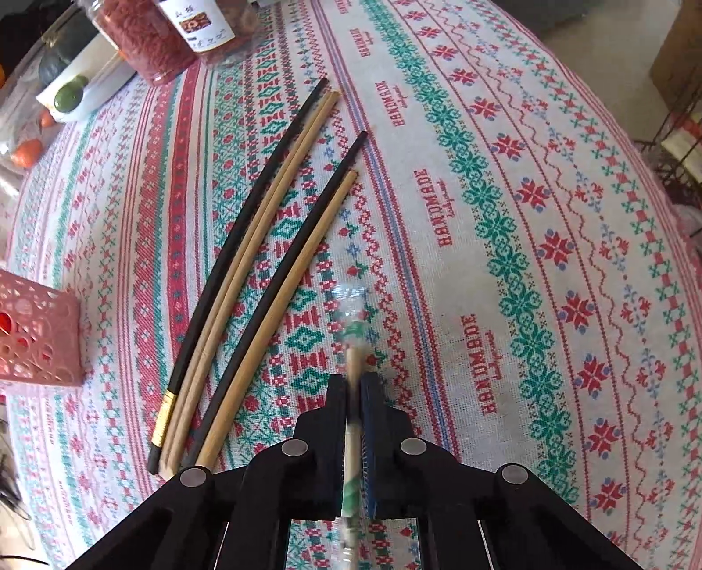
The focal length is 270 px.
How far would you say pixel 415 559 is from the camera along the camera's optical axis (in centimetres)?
10.2

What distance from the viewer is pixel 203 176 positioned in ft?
0.559

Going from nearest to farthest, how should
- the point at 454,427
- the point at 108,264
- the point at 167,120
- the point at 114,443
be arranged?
the point at 454,427 < the point at 114,443 < the point at 108,264 < the point at 167,120

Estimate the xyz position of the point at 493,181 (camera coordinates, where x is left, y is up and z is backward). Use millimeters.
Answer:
(-65, 53, -134)

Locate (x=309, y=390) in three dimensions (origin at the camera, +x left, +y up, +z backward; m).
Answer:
(0.018, -0.039, -0.130)

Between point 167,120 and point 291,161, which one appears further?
point 167,120

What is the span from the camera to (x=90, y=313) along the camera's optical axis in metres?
0.168

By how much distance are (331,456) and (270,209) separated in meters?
0.115

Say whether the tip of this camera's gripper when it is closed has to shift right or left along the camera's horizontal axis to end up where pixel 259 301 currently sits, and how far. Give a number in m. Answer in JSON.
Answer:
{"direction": "left", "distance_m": 0.044}

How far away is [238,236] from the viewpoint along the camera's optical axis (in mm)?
152

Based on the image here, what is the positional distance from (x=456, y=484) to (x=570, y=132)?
17.5 cm

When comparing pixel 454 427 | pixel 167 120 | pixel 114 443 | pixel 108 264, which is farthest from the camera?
pixel 167 120

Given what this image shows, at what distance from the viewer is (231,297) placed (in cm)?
14.4

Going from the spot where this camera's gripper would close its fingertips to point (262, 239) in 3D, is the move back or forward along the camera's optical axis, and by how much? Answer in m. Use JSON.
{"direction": "forward", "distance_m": 0.020}

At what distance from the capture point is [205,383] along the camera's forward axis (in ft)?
0.460

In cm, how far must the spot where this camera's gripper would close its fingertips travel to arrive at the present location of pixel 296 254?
6.2

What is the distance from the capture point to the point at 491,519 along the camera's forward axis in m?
0.060

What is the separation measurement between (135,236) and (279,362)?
13.3cm

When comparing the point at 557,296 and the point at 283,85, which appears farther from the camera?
the point at 283,85

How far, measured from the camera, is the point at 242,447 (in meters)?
0.129

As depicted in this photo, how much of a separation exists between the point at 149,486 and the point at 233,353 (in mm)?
104

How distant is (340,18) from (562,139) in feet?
0.618

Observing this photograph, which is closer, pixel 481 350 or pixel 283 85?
pixel 481 350

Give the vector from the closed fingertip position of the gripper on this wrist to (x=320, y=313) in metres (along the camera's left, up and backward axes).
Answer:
(0.015, 0.028, -0.008)

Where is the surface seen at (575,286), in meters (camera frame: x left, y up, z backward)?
(-0.095, 0.004, -0.115)

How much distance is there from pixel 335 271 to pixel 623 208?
14.7cm

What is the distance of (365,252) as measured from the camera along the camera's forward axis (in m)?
0.139
